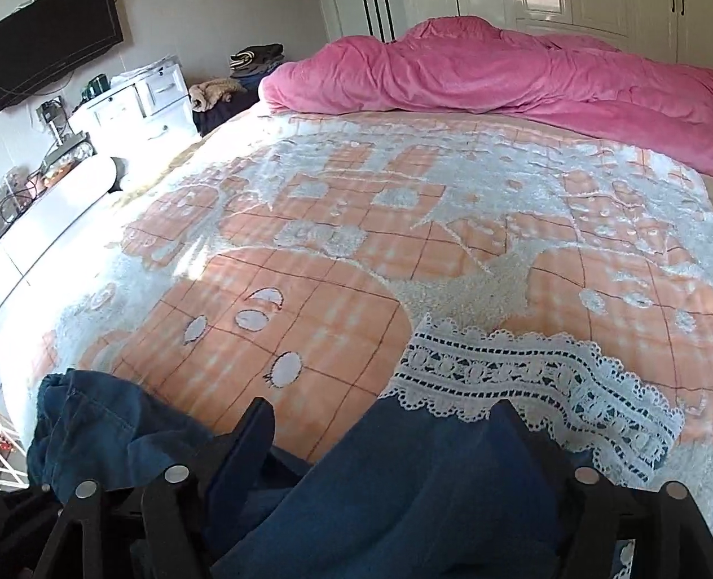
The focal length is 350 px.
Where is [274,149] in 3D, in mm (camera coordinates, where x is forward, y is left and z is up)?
(599, 154, 263)

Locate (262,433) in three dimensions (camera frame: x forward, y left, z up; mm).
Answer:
(102, 31, -46)

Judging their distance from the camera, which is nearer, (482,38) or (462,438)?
(462,438)

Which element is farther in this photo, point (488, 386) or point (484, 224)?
point (484, 224)

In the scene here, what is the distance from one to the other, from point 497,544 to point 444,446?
0.203ft

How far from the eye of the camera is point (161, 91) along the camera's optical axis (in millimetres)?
1273

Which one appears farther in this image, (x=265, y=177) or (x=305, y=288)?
(x=265, y=177)

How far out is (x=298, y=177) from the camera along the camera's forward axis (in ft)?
1.604

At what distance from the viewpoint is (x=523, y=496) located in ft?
0.229

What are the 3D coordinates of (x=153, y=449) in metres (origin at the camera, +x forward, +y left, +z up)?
(0.173, 0.130, -0.096)

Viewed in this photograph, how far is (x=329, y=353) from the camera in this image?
0.252 m

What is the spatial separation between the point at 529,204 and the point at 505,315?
0.549ft

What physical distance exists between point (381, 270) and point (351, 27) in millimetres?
3446

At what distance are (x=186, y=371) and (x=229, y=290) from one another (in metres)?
0.096

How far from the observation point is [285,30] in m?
2.259

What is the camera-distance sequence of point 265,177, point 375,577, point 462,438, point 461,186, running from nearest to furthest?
point 375,577 < point 462,438 < point 461,186 < point 265,177

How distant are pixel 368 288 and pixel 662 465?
257 millimetres

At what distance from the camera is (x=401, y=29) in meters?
2.493

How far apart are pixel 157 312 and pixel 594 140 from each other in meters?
0.669

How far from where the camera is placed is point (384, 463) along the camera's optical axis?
165 mm

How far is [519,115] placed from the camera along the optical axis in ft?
1.856

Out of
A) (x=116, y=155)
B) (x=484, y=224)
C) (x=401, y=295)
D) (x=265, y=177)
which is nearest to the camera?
(x=401, y=295)

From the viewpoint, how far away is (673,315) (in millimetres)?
196
